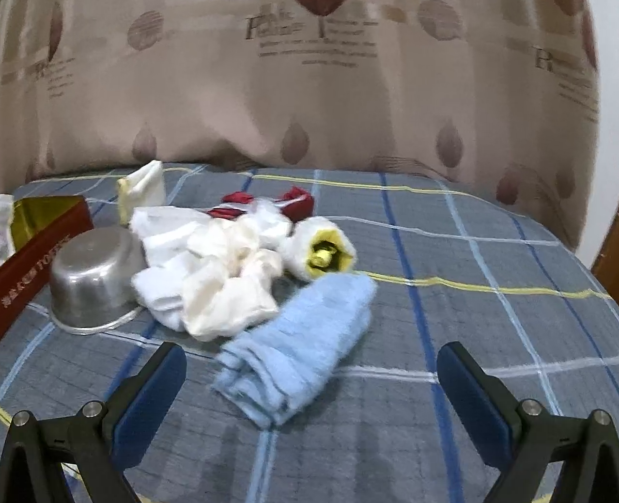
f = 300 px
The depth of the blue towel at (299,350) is 5.8 in.
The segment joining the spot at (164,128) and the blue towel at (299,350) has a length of 19.0 in.
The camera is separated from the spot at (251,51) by 15.3 in.
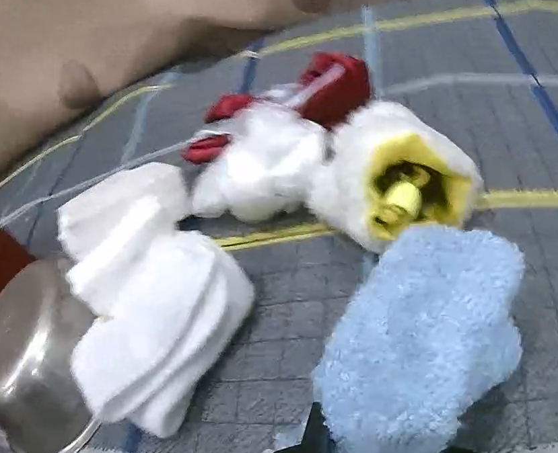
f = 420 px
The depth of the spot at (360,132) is 5.5 in.
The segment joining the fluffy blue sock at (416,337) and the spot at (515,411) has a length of 1.9 in.
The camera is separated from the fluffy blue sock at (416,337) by 3.8 in.
